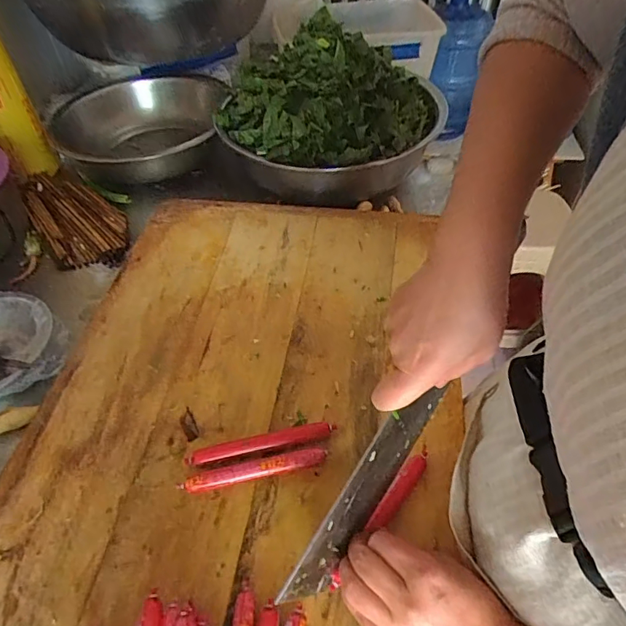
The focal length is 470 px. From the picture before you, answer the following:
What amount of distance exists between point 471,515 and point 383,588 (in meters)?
0.098

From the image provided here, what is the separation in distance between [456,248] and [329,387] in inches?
9.53

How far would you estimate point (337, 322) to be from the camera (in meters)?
0.565

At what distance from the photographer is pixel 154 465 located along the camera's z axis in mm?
456

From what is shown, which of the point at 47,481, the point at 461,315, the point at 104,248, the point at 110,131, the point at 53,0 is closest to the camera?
the point at 461,315

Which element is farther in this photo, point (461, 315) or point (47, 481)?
point (47, 481)

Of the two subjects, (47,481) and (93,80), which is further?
(93,80)

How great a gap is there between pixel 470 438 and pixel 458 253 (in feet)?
0.600

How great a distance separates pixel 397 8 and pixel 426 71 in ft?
1.540

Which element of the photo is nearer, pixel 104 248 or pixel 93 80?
pixel 104 248

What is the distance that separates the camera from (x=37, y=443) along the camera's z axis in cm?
47.2

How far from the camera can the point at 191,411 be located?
1.621 ft

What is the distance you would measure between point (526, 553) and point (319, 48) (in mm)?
720

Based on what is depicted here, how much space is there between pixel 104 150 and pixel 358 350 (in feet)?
2.846

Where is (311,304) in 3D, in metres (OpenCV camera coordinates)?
(-0.002, -0.011, 0.593)

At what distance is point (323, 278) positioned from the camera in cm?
62.1

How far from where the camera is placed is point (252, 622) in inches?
13.90

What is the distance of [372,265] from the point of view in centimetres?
62.5

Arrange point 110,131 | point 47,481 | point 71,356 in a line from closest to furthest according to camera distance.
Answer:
point 47,481, point 71,356, point 110,131

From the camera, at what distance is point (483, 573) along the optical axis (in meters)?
0.344

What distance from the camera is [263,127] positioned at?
69.3cm

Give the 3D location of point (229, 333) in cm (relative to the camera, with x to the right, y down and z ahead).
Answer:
(-10.1, 2.5, 56.4)

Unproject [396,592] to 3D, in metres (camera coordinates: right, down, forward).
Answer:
(0.056, 0.188, 0.315)
